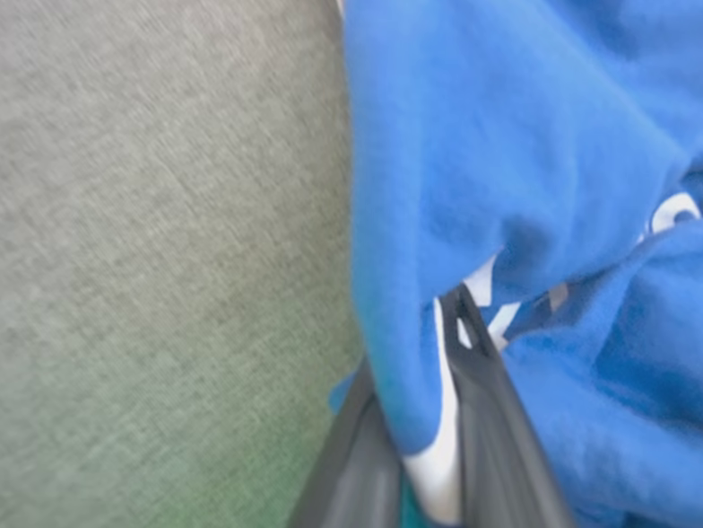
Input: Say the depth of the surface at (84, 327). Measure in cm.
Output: about 9.8 centimetres
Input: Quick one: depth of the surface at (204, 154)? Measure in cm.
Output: about 10.8 centimetres
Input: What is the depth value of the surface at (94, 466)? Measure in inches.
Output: about 3.7 inches
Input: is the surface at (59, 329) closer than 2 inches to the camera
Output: no
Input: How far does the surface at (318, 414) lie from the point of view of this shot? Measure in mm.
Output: about 101 millimetres
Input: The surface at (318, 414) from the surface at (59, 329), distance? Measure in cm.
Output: about 5.6 centimetres
